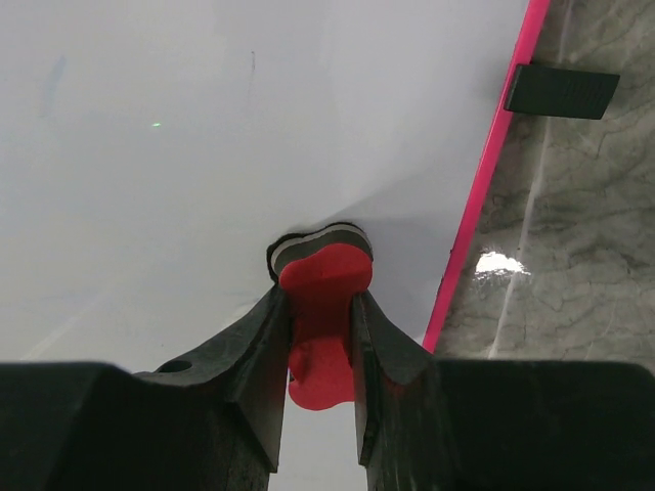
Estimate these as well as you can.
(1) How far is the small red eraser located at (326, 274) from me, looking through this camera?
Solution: around 0.128 metres
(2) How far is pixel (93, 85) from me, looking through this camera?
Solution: around 0.114 metres
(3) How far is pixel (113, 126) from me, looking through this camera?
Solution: around 0.120 metres
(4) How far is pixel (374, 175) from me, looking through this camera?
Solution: around 0.135 metres
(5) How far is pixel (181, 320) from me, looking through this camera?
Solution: around 0.159 metres
